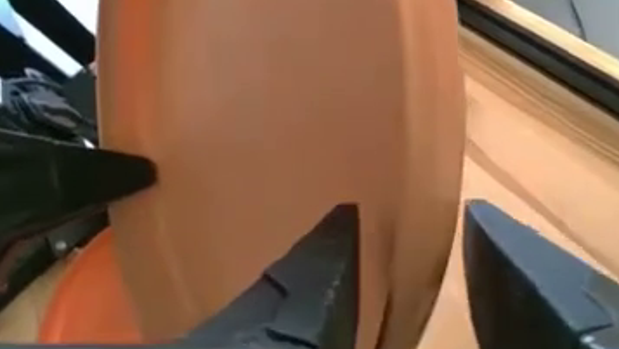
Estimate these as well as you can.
What's nearer the camera in this picture, point (422,28) or point (462,311)?
Point (422,28)

What's the straight distance from point (47,323) over to point (462,311)? Measure in cm.
36.4 cm

How far apart are point (422,28) and point (612,134) in real space, point to point? Measure in cm.
38.4 cm

